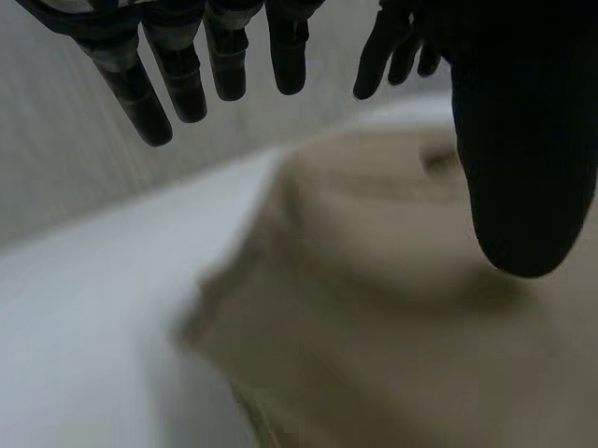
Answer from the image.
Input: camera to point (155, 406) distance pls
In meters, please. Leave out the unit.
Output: 0.27
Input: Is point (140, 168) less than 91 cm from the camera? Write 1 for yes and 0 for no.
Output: 1
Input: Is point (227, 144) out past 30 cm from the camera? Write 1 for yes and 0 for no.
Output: 1
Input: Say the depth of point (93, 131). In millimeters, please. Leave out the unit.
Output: 543
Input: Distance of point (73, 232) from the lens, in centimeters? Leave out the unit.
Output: 53
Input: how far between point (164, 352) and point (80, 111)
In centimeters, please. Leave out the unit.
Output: 40
